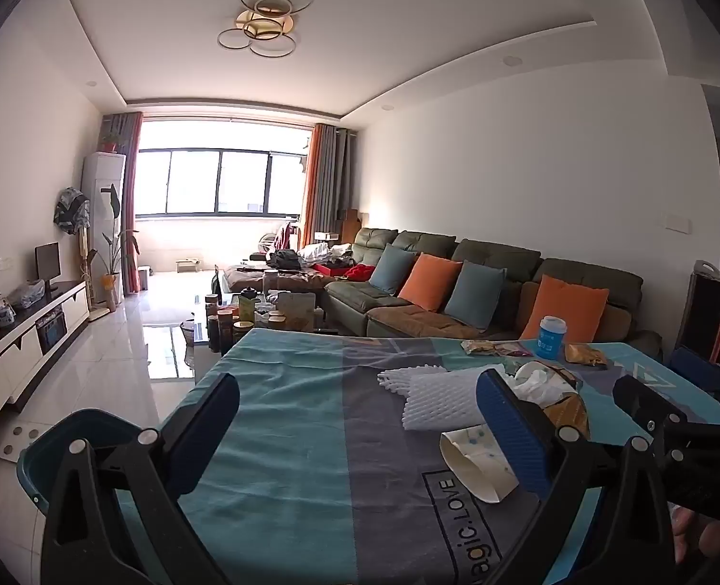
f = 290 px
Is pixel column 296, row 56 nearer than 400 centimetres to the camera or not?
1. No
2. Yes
2
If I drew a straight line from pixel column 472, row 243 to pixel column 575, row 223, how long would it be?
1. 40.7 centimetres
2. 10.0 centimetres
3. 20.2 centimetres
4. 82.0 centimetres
4
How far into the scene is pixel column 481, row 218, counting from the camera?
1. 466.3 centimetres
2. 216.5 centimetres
2
